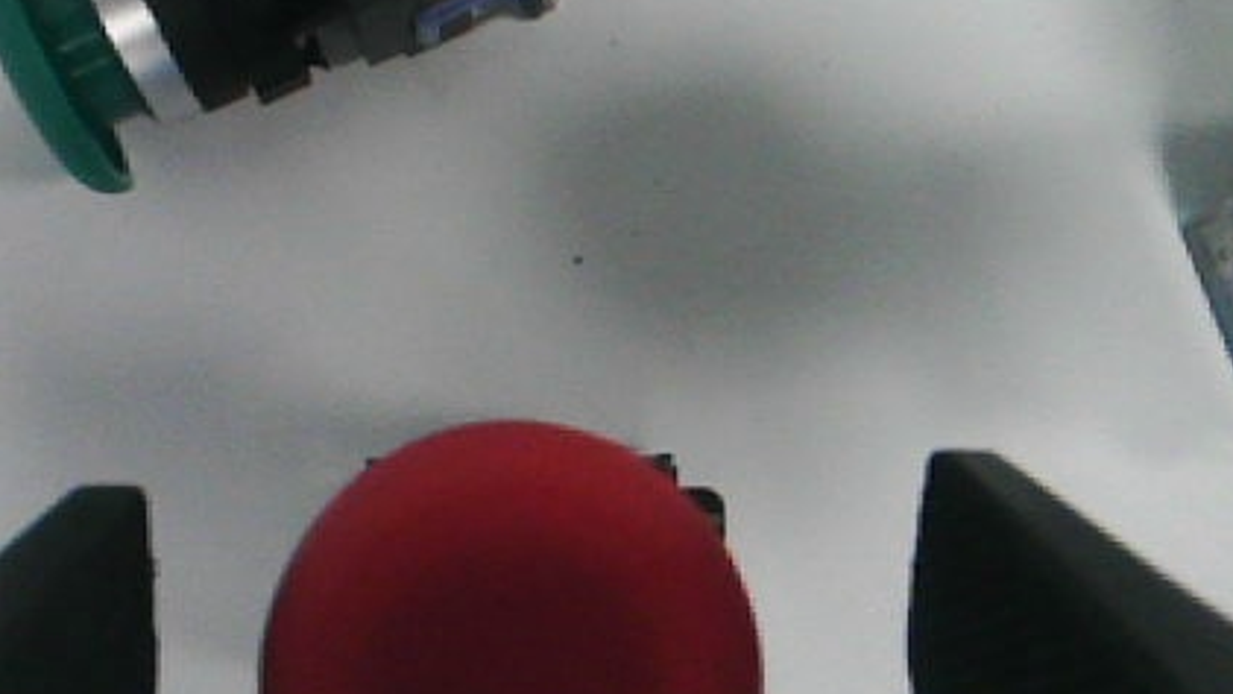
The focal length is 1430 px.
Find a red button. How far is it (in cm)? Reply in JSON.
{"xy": [511, 657], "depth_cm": 11.2}
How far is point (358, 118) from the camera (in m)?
0.200
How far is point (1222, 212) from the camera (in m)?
0.180
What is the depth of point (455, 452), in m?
0.119
